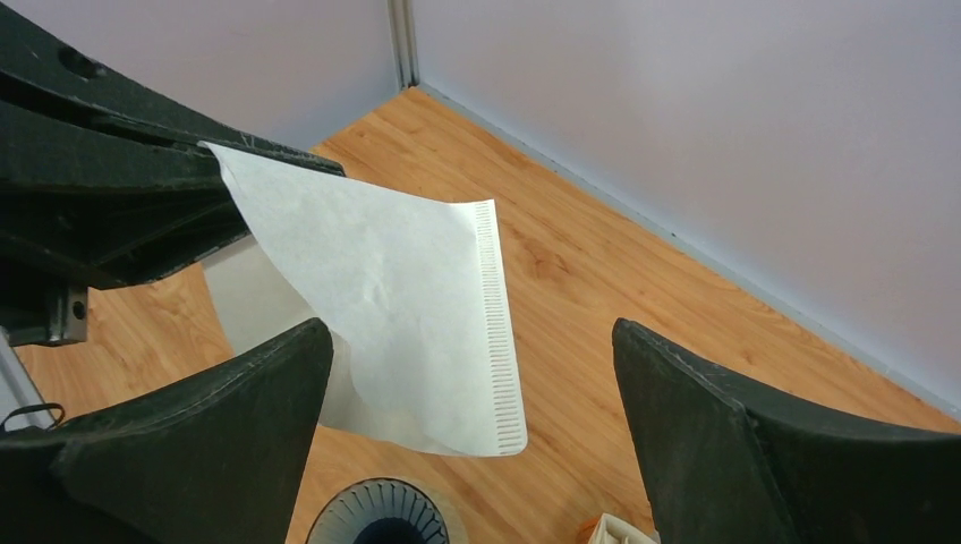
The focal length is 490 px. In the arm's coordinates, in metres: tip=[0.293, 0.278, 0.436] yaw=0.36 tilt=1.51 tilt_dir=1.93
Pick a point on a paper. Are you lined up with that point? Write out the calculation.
Paper: at (372, 257)
Spot straight below the gripper: (456, 340)
Error right in the image ≈ -0.027 m
Error up in the image ≈ 0.019 m
Image right, in the arm's axes = (cos(yaw), sin(yaw)) = (cos(0.36), sin(0.36)) = (0.936, 0.352)
Image up, in the arm's axes = (-sin(yaw), cos(yaw)) = (-0.352, 0.936)
Move = error right · image right + error up · image up = -0.027 · (0.936, 0.352) + 0.019 · (-0.352, 0.936) = (-0.032, 0.008) m
Target = tip + move = (0.293, 0.278) + (-0.032, 0.008) = (0.261, 0.286) m
Distance to move = √((-0.032)² + 0.008²) = 0.033 m
Lined up (within 0.02 m)? 0.033 ≥ 0.02, so no
